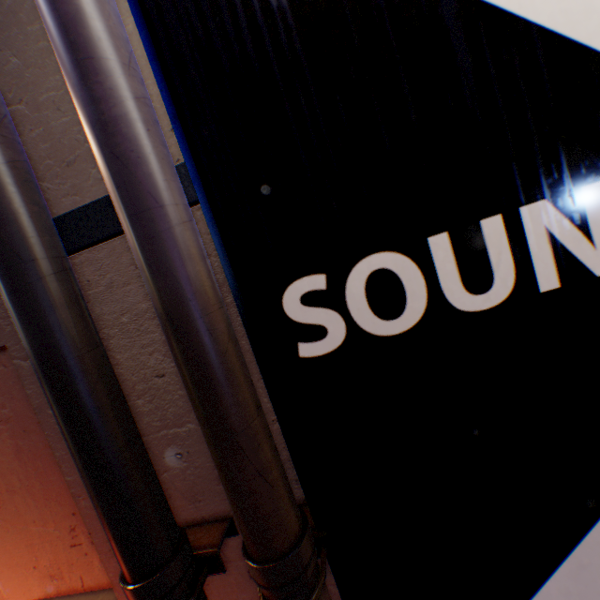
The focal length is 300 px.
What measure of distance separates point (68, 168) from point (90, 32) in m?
0.61

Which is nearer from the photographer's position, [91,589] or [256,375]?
[256,375]

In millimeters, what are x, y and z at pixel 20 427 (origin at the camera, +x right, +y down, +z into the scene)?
(-1702, 772, 1824)

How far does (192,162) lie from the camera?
100 centimetres

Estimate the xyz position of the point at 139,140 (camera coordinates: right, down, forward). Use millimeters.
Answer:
(-447, -444, 834)

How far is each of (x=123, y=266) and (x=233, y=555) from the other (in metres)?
1.42

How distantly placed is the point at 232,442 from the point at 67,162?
129 cm

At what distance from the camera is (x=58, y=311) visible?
0.97 meters

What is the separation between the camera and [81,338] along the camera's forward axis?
1.00 metres

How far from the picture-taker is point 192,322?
87 cm

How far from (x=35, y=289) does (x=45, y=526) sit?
6.37 feet

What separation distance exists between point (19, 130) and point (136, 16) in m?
0.73

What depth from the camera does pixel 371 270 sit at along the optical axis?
3.10 ft

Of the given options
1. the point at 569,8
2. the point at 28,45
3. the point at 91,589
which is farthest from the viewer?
the point at 91,589

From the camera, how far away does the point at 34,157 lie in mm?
1249

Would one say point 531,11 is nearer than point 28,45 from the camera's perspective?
Yes

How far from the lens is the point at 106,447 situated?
100cm

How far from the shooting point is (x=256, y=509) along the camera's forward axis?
931 mm

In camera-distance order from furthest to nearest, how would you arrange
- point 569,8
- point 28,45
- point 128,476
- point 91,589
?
point 91,589, point 28,45, point 128,476, point 569,8

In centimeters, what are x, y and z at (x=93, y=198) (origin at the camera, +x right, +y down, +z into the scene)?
(-85, -42, 124)

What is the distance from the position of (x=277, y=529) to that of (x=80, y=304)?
39.0 inches

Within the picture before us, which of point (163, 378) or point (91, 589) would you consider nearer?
point (163, 378)

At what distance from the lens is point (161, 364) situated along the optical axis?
131cm
